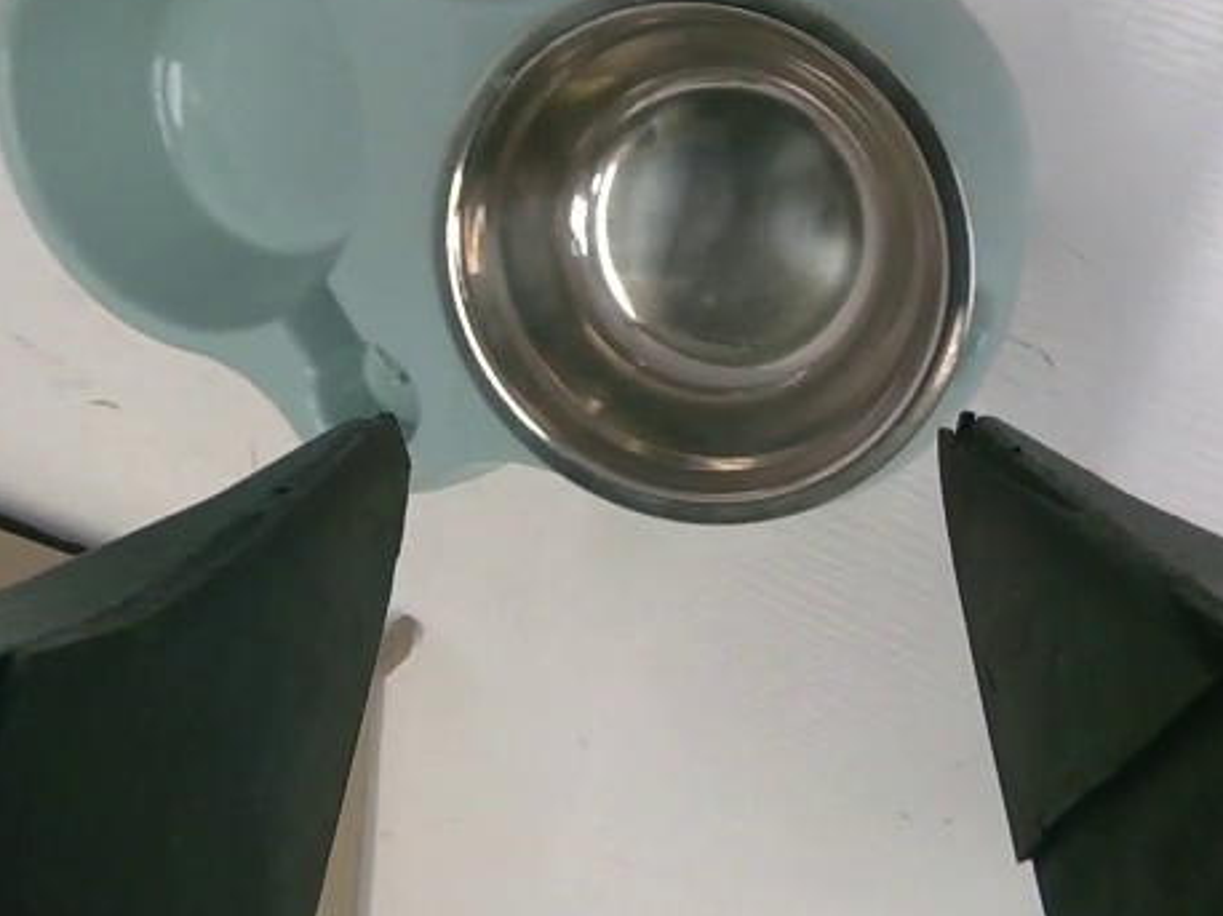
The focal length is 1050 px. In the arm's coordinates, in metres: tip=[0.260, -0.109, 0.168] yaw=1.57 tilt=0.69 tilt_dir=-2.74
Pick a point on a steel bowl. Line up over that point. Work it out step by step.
Steel bowl: pixel (706, 236)
Spot straight below the gripper: (838, 257)
Offset right in the picture ~ -0.037 m
Offset up in the picture ~ 0.004 m
Picture right, in the arm's axes = (cos(yaw), sin(yaw)) = (cos(1.57), sin(1.57)) = (0.001, 1.000)
Picture up, in the arm's axes = (-sin(yaw), cos(yaw)) = (-1.000, 0.001)
Move = offset right * picture right + offset up * picture up = -0.037 * (0.001, 1.000) + 0.004 * (-1.000, 0.001) = (-0.004, -0.037) m
Goal = tip + move = (0.260, -0.109) + (-0.004, -0.037) = (0.256, -0.146) m
Distance to move = sqrt((-0.004)**2 + (-0.037)**2) = 0.037 m
Lined up before moving (within 0.02 m)? 0.037 >= 0.02, so no
